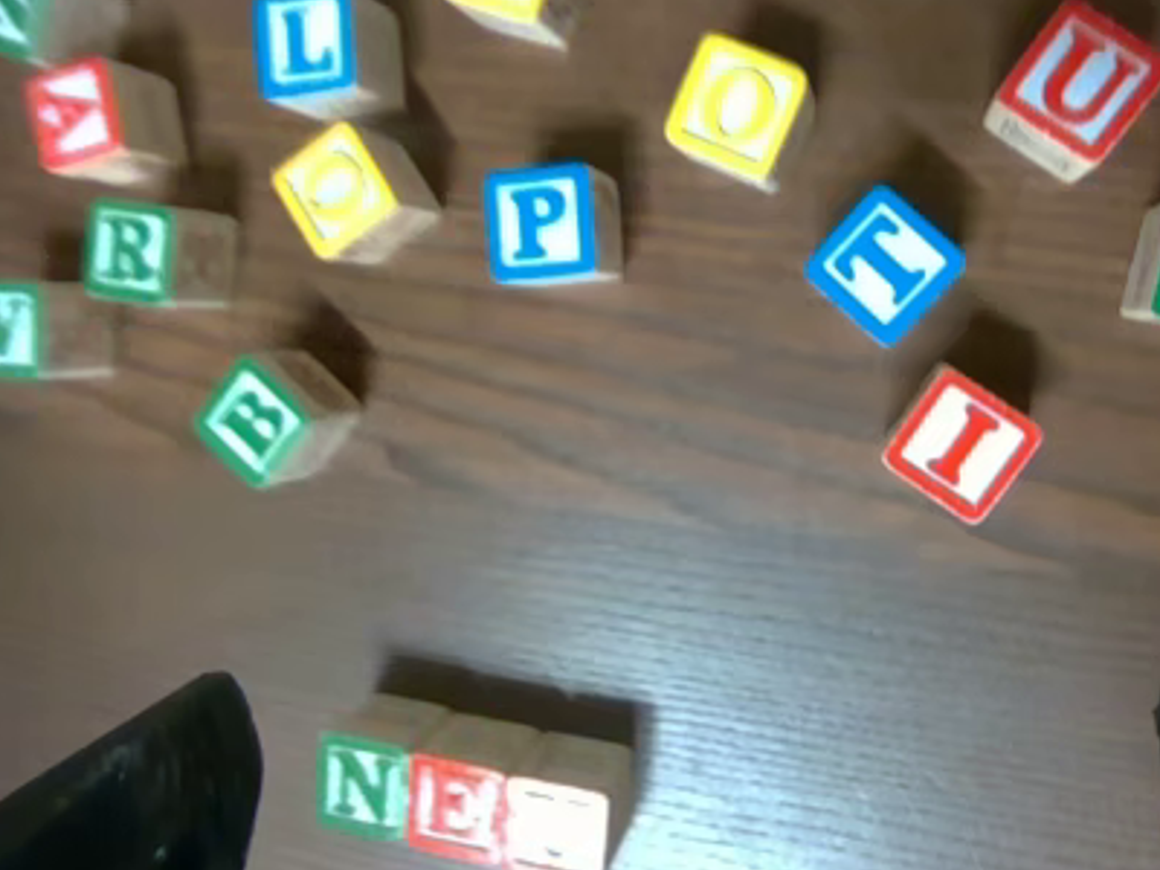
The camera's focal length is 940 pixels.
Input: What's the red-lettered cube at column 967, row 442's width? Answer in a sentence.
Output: I'd say 1.2 inches.
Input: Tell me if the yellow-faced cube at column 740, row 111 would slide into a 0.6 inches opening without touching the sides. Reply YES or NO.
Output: NO
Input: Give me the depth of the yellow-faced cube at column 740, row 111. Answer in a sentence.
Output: It's roughly 9.5 inches from the lens.
